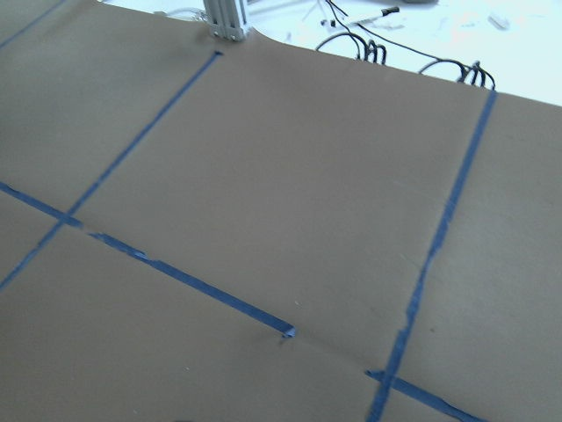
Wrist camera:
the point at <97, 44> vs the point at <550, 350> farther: The point at <97, 44>
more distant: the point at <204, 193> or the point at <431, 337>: The point at <204, 193>
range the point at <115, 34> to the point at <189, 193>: 40.6 cm
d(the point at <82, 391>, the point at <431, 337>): 31.7 cm
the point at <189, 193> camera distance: 48.7 cm
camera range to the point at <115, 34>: 71.0 cm
